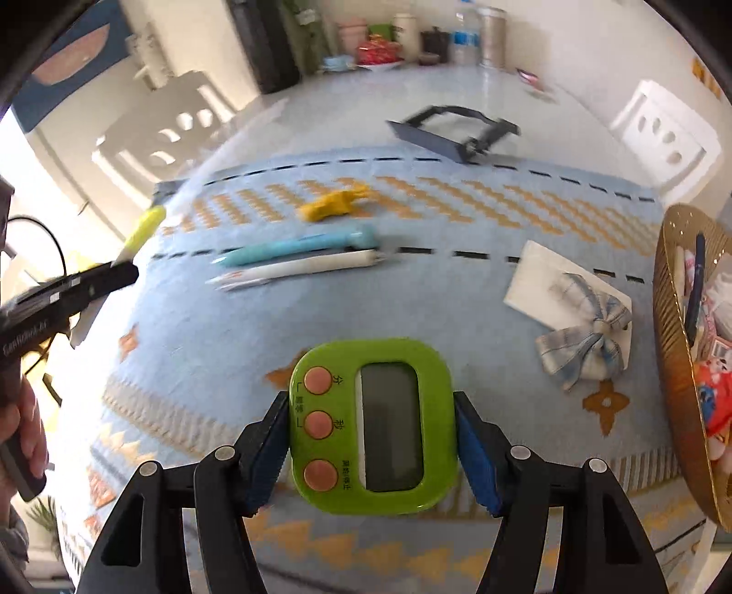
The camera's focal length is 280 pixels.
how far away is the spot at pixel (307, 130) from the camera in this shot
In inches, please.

12.6 inches

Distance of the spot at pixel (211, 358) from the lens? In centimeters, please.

18.2 centimeters

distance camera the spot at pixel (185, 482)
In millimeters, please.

62 millimeters

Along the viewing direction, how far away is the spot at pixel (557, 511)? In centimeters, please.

10.7 centimeters

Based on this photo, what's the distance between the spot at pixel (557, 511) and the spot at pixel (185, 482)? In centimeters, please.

17.8 centimeters

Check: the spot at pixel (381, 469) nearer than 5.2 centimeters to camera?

no

